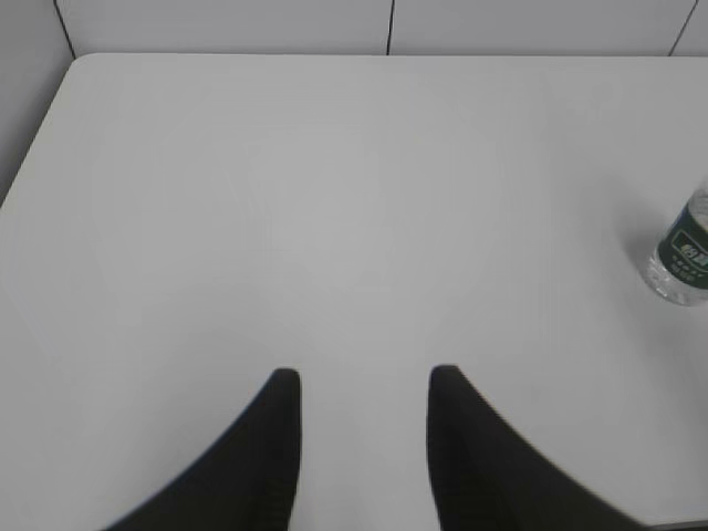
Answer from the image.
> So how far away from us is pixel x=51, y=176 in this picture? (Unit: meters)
0.514
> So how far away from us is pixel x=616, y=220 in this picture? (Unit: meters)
0.518
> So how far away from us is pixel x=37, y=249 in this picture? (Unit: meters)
0.455
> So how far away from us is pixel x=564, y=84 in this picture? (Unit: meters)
0.673
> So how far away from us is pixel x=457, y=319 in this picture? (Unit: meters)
0.432
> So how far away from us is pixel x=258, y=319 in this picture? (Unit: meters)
0.422
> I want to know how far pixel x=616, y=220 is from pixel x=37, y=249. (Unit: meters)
0.515
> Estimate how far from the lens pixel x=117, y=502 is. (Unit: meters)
0.330
